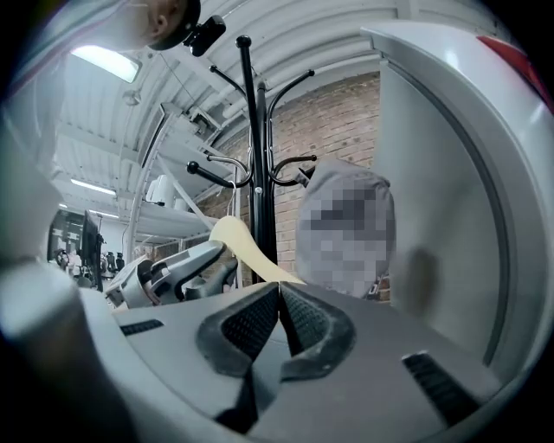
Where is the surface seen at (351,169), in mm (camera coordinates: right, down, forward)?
(79, -54, 126)

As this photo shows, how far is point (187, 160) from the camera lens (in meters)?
0.78

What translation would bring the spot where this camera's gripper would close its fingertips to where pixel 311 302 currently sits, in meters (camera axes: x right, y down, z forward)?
(0.028, -0.001, -0.034)

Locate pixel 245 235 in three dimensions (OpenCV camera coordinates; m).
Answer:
(-0.045, 0.023, 0.177)

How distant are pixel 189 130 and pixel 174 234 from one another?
1171 mm

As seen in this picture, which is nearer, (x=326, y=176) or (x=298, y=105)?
(x=326, y=176)

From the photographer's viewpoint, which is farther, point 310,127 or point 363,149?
point 310,127

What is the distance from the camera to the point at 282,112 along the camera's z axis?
99.8 centimetres

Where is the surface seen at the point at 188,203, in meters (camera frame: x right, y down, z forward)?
(-0.475, -0.081, 0.613)

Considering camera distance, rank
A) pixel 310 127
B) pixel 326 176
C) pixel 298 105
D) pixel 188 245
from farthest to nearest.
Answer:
pixel 188 245
pixel 298 105
pixel 310 127
pixel 326 176

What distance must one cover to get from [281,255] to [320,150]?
0.69 m

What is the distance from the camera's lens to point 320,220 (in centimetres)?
13.0

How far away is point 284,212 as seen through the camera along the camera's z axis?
31.54 inches

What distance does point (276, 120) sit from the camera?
1015 millimetres

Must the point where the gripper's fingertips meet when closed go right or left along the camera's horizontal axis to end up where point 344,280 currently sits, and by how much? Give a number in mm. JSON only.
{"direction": "right", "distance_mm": 72}

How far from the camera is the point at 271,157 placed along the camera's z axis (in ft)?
0.82

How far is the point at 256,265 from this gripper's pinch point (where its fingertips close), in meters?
0.05

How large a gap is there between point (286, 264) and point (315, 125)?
3.109 ft

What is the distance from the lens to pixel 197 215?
64.8 centimetres

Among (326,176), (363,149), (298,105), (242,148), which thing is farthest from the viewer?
(242,148)

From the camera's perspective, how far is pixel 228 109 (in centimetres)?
98.8

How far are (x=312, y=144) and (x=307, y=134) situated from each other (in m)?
0.10

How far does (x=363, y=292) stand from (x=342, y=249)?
5.1 cm

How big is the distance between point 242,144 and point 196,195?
2.478 feet

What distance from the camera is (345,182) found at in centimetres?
12.1

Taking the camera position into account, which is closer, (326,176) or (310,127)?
(326,176)

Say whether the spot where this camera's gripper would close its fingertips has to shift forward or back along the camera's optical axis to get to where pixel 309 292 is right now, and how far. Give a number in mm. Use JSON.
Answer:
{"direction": "back", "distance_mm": 21}
